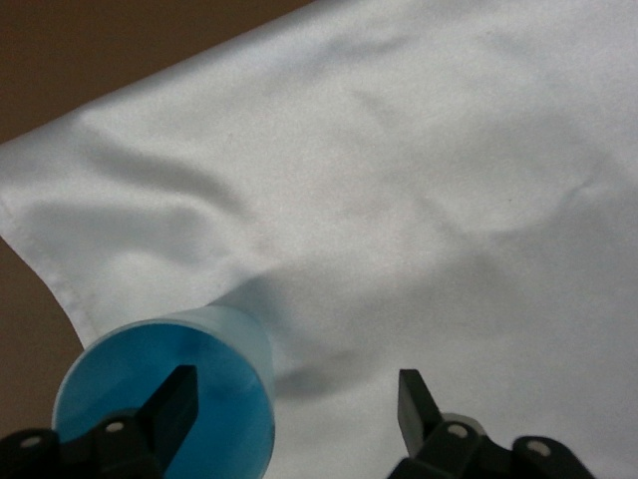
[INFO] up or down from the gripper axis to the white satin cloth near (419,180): Up
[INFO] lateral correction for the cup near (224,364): Left
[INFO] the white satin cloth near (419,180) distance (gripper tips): 11.9 cm
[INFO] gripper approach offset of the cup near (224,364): 5.0 cm
